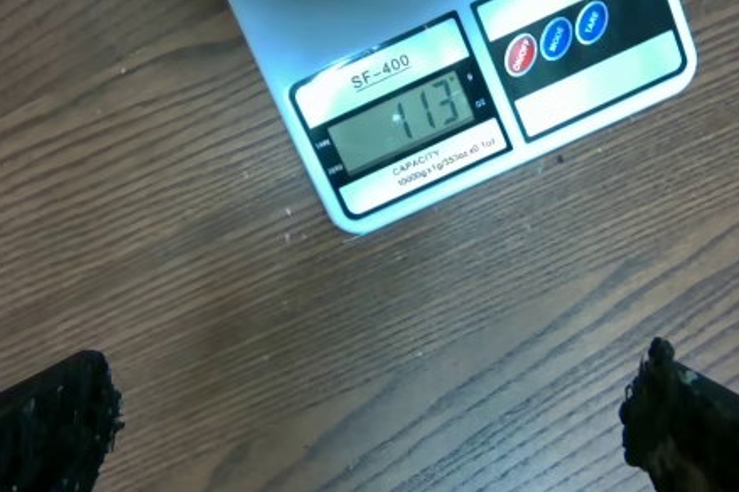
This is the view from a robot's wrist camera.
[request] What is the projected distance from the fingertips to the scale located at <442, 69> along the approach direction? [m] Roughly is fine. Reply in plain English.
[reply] Ignoring sideways offset, the scale located at <442, 69> is ahead of the fingertips along the tool axis by 0.13 meters.
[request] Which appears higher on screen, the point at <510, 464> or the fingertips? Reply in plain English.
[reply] In the shot, the fingertips appear higher than the point at <510, 464>.
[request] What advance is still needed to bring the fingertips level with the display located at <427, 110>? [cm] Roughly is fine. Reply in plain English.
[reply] The approach depth from the fingertips to the display located at <427, 110> is about 13 centimeters.
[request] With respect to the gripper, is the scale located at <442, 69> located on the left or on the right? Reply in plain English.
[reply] From the hand's current position, the scale located at <442, 69> is to the right.
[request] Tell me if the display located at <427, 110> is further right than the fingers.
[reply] yes
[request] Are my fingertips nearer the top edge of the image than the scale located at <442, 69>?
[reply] No.
